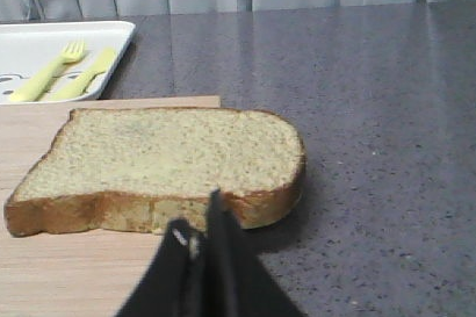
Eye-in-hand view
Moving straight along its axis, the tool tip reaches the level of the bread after 6.4 in.
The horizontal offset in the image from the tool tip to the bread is 0.5 in left.
